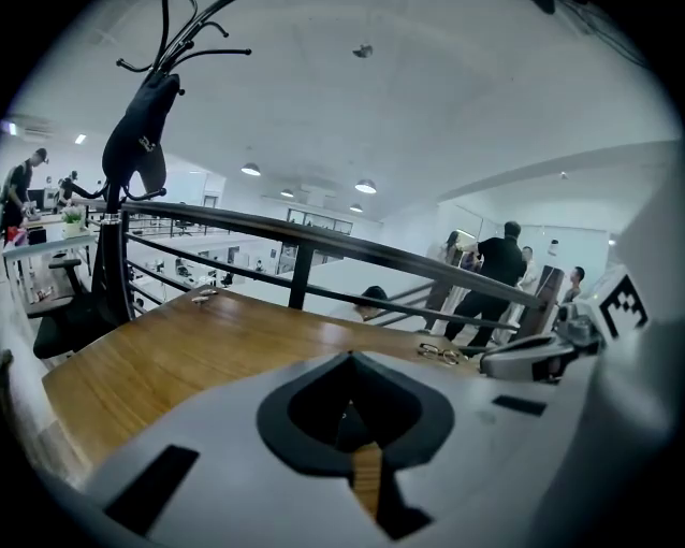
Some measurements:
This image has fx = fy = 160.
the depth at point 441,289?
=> 82.8 inches
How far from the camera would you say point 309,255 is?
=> 23.9 inches
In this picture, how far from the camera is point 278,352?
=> 13.3 inches
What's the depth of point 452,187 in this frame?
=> 82.9 inches
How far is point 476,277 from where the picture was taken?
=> 24.2 inches
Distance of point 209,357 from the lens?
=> 10.1 inches
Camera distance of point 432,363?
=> 16.5 inches
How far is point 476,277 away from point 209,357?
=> 37.9 inches
